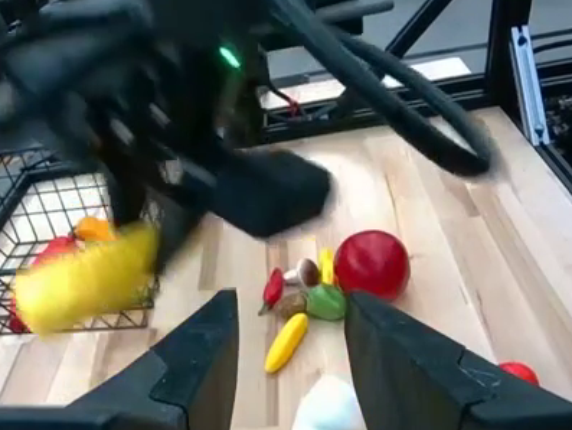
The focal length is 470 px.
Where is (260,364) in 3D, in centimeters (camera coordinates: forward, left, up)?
(41.0, 2.4, -13.3)

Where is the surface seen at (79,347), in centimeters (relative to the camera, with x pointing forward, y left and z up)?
(45.4, 21.0, -13.4)

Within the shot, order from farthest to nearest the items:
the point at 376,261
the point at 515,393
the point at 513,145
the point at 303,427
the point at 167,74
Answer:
the point at 513,145 → the point at 376,261 → the point at 303,427 → the point at 167,74 → the point at 515,393

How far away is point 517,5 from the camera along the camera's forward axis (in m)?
0.596

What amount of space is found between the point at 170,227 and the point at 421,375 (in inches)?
8.03

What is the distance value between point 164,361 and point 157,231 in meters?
0.204

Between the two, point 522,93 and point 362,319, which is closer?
point 362,319

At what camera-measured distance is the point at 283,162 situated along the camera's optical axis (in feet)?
0.712

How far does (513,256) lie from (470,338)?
110mm

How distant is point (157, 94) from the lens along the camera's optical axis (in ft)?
0.669

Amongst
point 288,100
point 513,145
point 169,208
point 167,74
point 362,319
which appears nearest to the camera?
point 362,319

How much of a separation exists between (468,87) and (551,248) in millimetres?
321

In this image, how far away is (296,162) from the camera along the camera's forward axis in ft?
0.730

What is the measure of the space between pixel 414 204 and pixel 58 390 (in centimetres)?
42.1

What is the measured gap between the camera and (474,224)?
506 millimetres

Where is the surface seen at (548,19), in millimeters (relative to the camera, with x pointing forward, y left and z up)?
(2807, -1495, 1118)

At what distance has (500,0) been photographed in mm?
598

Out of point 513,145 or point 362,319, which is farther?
point 513,145

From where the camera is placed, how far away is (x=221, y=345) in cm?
7.7

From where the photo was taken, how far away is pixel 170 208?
24.4cm

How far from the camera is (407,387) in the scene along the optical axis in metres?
0.074

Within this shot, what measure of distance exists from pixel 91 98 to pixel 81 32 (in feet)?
0.105
